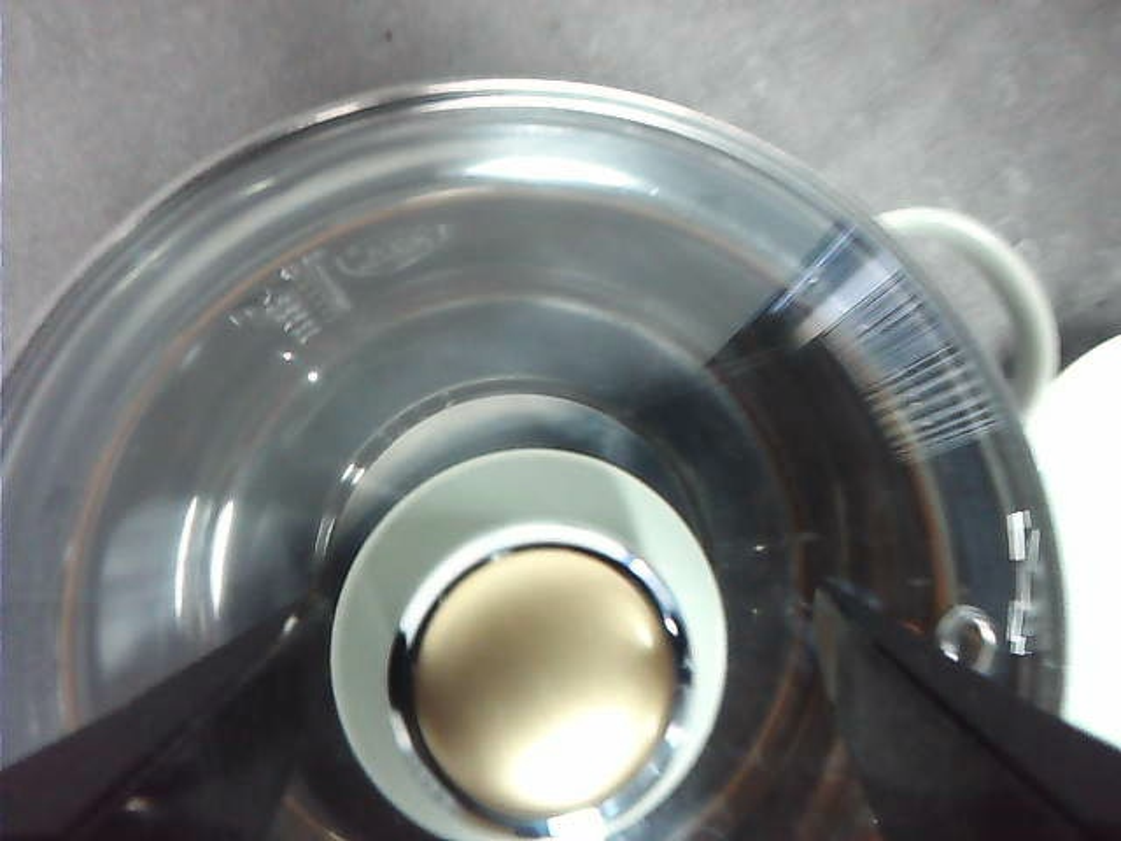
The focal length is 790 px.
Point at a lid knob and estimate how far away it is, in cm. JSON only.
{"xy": [535, 673], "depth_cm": 11.6}
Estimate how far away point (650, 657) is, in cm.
11.8
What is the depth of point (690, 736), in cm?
14.3
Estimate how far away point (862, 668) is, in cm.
10.6
